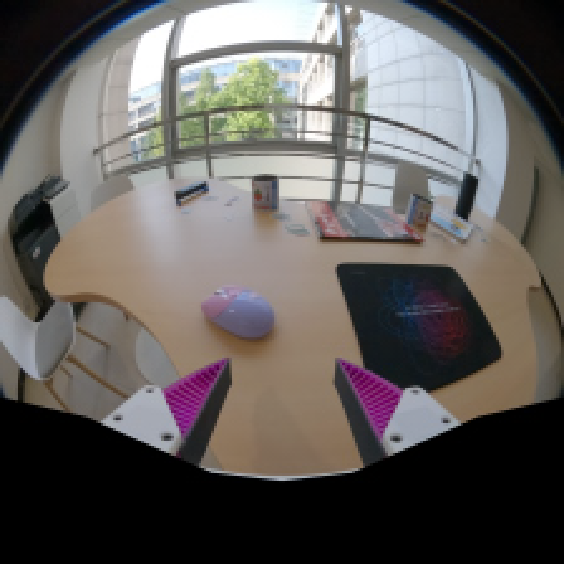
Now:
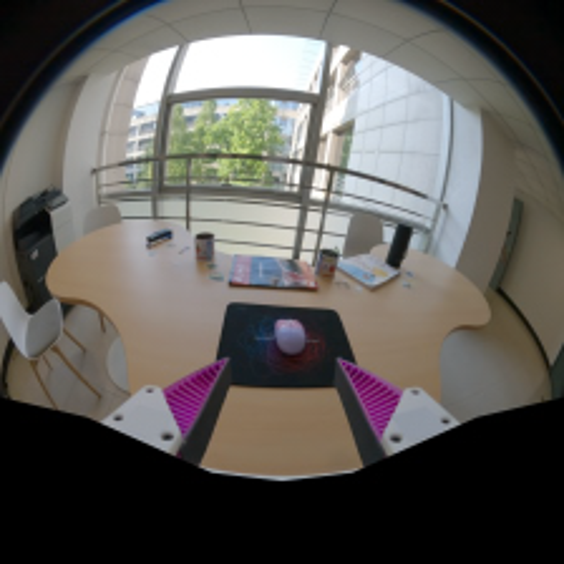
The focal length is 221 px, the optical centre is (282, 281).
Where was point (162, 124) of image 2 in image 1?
[168, 89]
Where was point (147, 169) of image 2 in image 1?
[157, 135]
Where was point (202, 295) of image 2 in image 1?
[290, 257]
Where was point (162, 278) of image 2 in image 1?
[213, 238]
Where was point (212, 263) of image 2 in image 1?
[280, 213]
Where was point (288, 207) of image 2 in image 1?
[322, 157]
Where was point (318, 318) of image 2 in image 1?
[442, 278]
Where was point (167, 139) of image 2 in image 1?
[176, 102]
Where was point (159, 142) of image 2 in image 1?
[167, 106]
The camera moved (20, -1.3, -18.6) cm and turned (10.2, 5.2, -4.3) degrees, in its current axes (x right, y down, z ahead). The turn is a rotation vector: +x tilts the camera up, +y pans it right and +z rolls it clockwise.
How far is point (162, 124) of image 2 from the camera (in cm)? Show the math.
In image 1: (168, 89)
Lens distortion: too large to triangulate
Depth ≈ 148.0 cm
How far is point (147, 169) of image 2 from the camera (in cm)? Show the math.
In image 1: (157, 135)
Lens distortion: too large to triangulate
Depth ≈ 173.4 cm
